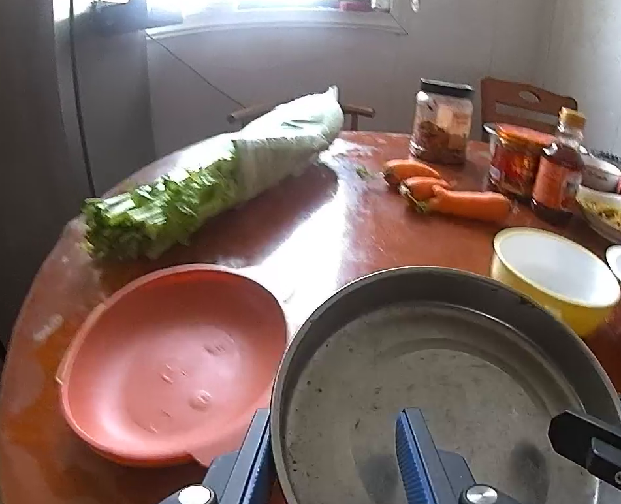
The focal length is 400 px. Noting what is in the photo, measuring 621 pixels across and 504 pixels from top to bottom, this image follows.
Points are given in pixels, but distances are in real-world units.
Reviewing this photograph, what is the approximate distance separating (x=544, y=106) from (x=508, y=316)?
1440 millimetres

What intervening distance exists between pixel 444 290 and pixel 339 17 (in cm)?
139.3

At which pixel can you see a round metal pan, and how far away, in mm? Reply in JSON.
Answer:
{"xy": [450, 435], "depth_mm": 129}

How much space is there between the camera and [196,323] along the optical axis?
0.259 meters

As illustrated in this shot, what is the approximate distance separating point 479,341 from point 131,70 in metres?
1.275

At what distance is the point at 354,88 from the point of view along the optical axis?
139.5 cm

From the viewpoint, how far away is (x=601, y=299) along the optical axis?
0.261 metres

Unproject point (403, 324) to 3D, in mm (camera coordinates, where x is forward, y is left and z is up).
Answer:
(158, -38, -29)

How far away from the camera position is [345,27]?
1275 mm

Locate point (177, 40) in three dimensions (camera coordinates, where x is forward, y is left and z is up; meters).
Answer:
(1.219, 0.472, 0.757)

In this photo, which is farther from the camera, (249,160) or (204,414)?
(249,160)

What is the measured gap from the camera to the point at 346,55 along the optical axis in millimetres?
1332

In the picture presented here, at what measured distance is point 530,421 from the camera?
0.438ft

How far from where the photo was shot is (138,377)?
0.218 m

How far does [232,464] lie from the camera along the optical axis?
8.9 centimetres

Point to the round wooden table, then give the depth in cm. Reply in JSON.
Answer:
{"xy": [346, 245], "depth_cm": 38.0}

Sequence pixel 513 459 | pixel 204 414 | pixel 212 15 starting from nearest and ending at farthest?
pixel 513 459
pixel 204 414
pixel 212 15

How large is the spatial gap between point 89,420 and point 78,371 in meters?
0.038

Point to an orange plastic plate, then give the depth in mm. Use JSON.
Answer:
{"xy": [176, 363], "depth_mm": 230}

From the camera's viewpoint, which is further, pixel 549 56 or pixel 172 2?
pixel 549 56
